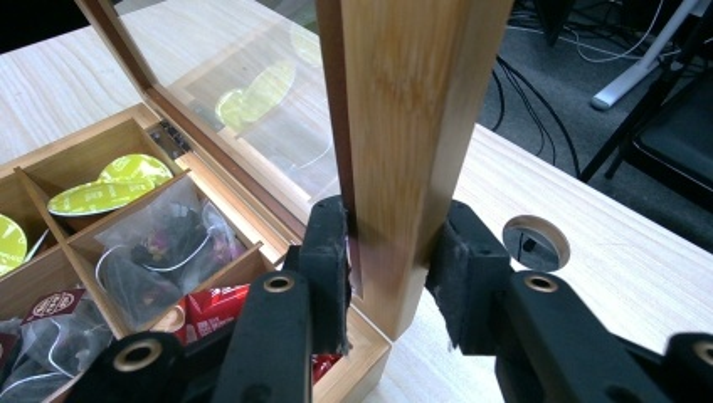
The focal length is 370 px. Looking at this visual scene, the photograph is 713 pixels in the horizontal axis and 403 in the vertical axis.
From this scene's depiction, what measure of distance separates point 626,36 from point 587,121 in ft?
2.235

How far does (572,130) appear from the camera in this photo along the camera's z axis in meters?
1.287

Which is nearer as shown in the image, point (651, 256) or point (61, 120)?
point (651, 256)

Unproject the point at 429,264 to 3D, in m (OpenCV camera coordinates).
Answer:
(0.020, 0.017, 0.097)

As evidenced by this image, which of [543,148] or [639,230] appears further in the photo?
[543,148]

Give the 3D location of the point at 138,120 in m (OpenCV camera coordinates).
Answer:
(-0.142, -0.053, 0.238)

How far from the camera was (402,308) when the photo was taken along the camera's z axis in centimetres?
10.8

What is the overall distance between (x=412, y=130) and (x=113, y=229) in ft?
0.588

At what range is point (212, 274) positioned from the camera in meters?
0.189

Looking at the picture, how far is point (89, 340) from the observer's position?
157 mm

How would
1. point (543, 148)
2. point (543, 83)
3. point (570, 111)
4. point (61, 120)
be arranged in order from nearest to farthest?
point (61, 120) → point (543, 148) → point (570, 111) → point (543, 83)

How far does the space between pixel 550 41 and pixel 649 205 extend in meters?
0.713

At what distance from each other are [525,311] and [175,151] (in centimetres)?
21.9

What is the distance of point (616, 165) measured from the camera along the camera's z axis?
3.602ft

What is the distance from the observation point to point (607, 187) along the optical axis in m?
1.125

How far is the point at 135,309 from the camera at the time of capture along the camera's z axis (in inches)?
6.76

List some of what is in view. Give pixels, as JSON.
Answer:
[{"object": "cable port", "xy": [537, 242]}]

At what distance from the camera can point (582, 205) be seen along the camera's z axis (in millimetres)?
299
